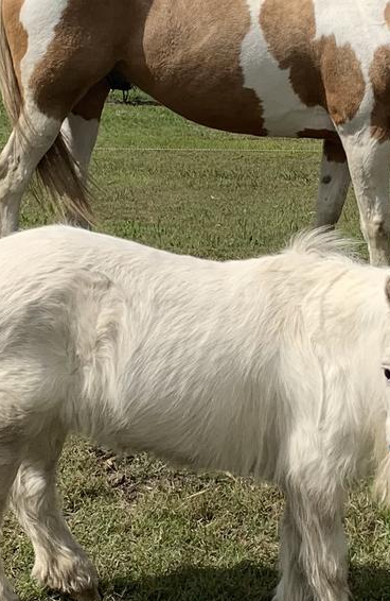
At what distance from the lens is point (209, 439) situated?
9.81 ft

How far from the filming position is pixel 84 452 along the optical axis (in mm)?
4311

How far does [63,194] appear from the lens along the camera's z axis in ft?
18.7

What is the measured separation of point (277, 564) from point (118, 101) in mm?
14104

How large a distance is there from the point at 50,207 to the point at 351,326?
347 cm

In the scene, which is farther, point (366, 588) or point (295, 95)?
point (295, 95)

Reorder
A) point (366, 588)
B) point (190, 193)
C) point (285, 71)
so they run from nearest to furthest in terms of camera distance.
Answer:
point (366, 588) < point (285, 71) < point (190, 193)

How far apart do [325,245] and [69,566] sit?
51.0 inches

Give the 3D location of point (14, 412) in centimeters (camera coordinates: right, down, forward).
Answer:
(-51, 32, 290)

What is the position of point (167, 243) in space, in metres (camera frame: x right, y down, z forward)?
(-0.19, -0.40, 7.19)

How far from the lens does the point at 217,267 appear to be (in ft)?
10.4

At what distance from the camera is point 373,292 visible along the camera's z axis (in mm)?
2874

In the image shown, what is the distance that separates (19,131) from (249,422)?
3.11 metres

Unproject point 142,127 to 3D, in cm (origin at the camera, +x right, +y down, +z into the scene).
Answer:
(-72, -236, 1406)

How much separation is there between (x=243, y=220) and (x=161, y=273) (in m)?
5.13

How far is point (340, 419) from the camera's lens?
2851 millimetres

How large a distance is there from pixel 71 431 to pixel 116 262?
0.54 metres

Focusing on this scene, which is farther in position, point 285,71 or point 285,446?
point 285,71

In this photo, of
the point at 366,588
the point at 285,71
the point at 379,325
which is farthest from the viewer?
the point at 285,71

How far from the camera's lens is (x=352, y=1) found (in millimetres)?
5504

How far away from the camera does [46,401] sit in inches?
114

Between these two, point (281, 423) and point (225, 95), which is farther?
point (225, 95)

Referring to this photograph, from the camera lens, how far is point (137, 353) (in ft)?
9.55
